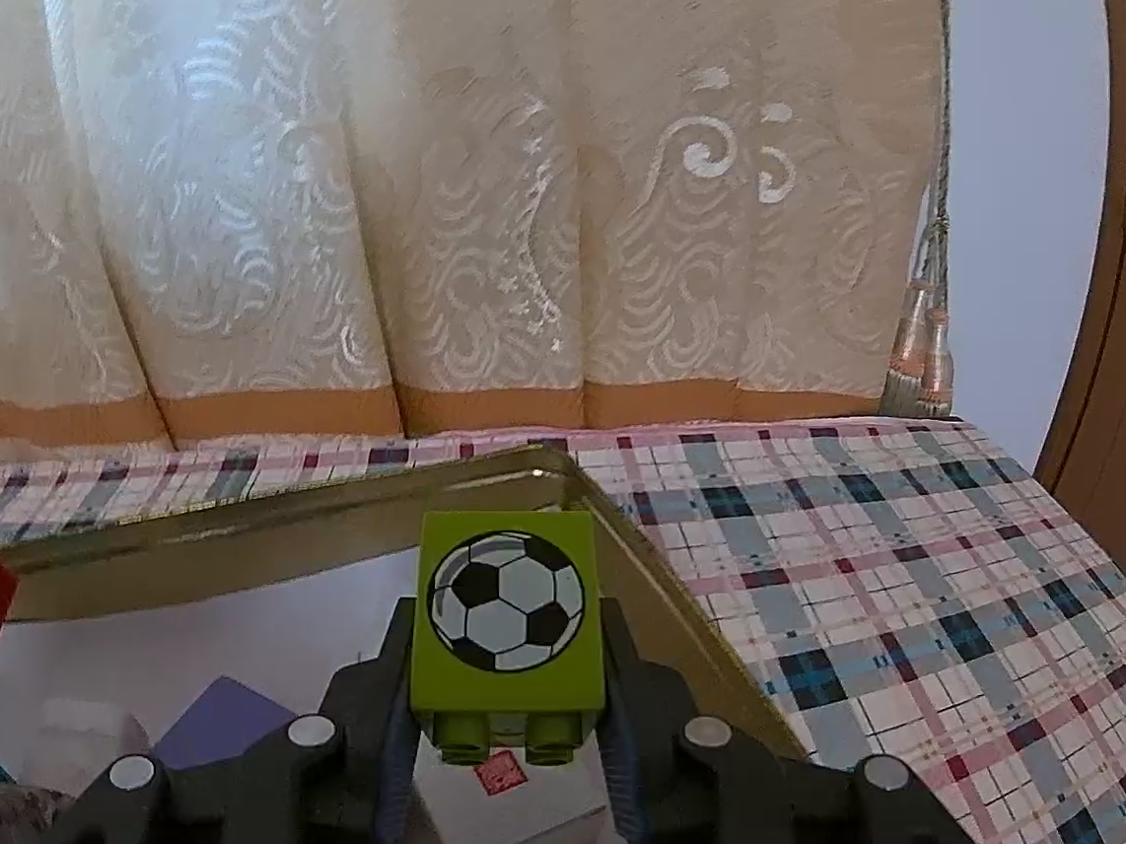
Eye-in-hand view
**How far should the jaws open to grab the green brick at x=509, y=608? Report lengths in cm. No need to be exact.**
~3 cm.

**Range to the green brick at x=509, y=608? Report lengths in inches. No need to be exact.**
~4 in.

